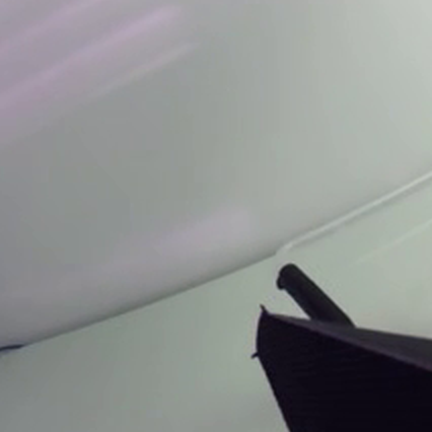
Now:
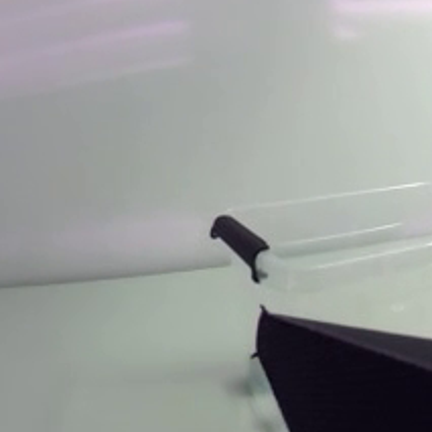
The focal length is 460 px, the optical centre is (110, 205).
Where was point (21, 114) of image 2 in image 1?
[29, 155]
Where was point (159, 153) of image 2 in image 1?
[185, 155]
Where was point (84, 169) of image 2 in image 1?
[111, 193]
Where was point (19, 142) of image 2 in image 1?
[36, 184]
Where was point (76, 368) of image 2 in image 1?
[162, 422]
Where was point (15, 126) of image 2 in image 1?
[27, 169]
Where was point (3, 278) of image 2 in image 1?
[60, 322]
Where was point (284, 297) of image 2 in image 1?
hidden
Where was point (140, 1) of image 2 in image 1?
out of view
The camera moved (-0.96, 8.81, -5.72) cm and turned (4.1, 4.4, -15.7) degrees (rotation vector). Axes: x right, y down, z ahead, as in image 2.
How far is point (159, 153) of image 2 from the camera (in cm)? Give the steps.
Match in image 1: (185, 155)
Lens distortion: small
With the camera's turn undone = (185, 155) rotated by (-4.1, -4.4, 15.7) degrees = (155, 205)
Disparity in y = 205 - 153 = 52 px
Pixels from centre = 205 - 205 = 0 px
Depth = (focal length * move down - pixels from centre * move ahead) / disparity = (460 * 8.81 - 0 * (-5.72)) / 52 = (4052.6 - 0) / 52 = 4052.6 / 52 = 77.9 cm
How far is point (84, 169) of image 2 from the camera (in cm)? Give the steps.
Match in image 1: (111, 193)
Lens distortion: small
With the camera's turn undone = (111, 193) rotated by (-4.1, -4.4, 15.7) degrees = (75, 221)
Disparity in y = 221 - 169 = 52 px
Pixels from centre = 221 - 205 = 16 px
Depth = (focal length * move down - pixels from centre * move ahead) / disparity = (460 * 8.81 - 16 * (-5.72)) / 52 = (4052.6 - (-91.52)) / 52 = 4144.12 / 52 = 79.7 cm
